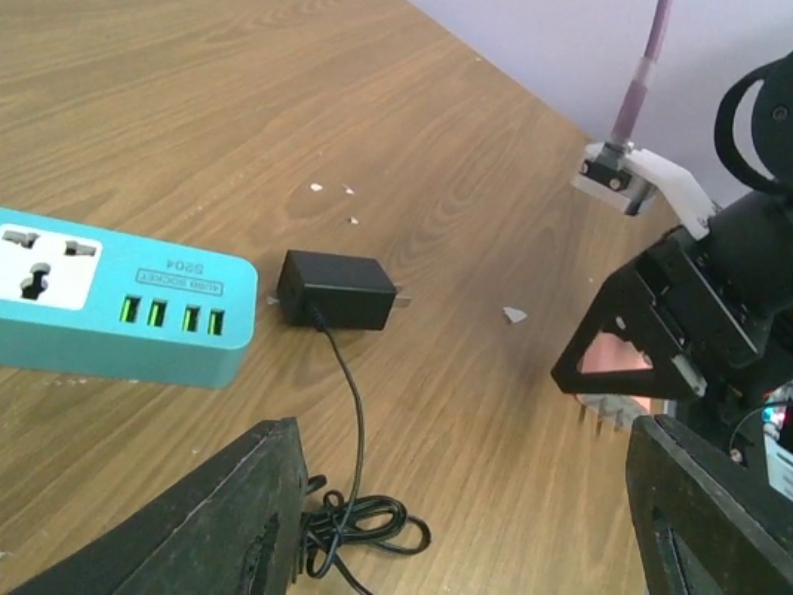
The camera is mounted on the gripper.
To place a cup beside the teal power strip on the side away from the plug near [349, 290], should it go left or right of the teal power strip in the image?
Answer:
Left.
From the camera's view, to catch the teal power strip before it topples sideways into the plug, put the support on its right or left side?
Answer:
Right.
